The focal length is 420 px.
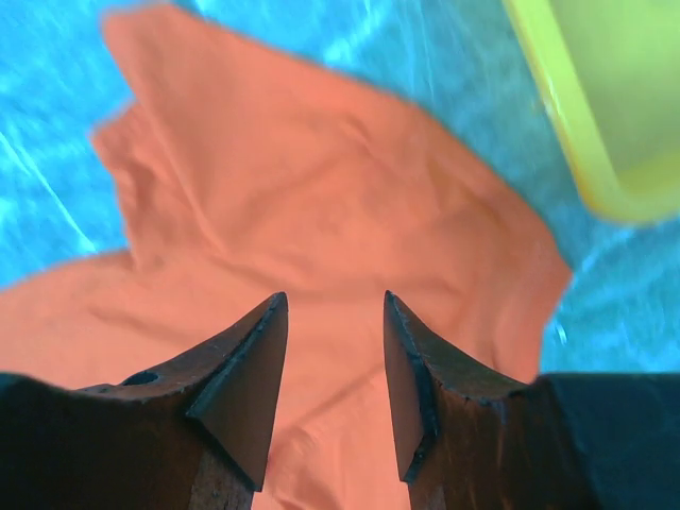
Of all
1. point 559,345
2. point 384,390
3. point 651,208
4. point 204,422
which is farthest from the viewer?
point 384,390

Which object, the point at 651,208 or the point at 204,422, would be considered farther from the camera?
the point at 651,208

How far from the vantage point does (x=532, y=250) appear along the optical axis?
0.232 metres

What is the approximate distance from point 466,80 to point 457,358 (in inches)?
7.19

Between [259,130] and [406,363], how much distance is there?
0.200 m

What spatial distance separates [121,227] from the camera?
0.921 ft

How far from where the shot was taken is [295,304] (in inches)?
10.41

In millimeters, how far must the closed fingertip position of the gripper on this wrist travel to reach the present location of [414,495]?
76

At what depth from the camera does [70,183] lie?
0.929ft

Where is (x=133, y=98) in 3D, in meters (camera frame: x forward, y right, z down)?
(0.264, -0.138, -0.099)

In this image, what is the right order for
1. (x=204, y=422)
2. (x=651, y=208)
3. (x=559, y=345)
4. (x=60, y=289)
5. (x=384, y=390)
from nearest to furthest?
(x=204, y=422)
(x=651, y=208)
(x=559, y=345)
(x=384, y=390)
(x=60, y=289)

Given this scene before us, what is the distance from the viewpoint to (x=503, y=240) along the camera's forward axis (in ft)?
0.767

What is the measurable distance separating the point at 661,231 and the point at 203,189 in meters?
0.263

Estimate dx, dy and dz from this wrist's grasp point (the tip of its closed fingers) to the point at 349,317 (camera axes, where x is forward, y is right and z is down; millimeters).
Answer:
(110, 6, 21)

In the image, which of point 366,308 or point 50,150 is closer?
point 366,308

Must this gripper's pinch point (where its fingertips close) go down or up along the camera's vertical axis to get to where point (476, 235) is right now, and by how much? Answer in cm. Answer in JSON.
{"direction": "up", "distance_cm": 2.8}

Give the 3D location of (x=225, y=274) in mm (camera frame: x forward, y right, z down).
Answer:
(271, -80, 14)

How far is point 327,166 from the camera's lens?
0.808 ft

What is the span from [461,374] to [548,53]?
5.54 inches

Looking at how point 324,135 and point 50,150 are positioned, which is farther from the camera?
point 50,150

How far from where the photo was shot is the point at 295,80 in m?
0.242

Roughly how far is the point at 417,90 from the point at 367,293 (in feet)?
0.394

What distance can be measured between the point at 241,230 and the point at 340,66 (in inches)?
4.50

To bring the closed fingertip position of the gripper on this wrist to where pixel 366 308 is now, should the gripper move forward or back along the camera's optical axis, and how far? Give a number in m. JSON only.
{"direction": "forward", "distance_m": 0.107}

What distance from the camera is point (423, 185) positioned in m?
0.238

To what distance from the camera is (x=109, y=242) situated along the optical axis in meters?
0.285

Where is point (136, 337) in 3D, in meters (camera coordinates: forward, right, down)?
(0.293, -0.150, 0.060)
